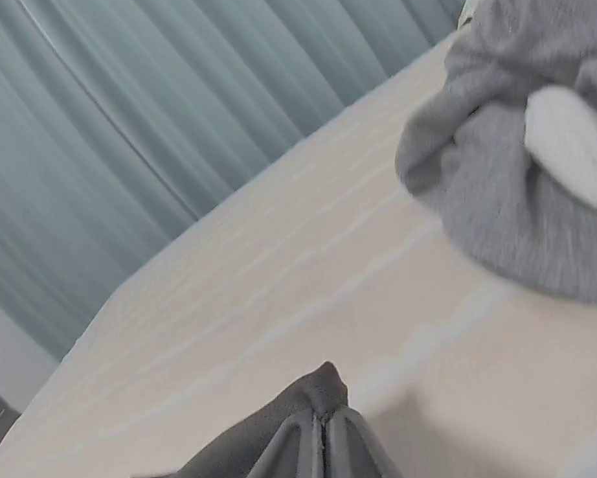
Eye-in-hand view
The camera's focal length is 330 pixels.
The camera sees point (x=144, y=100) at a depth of 125 centimetres.
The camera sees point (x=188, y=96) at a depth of 124 centimetres.
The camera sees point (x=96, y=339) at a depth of 71 centimetres.
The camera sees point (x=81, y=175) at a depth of 140 centimetres.
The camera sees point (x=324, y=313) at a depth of 20 centimetres.
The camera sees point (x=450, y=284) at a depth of 15 centimetres.
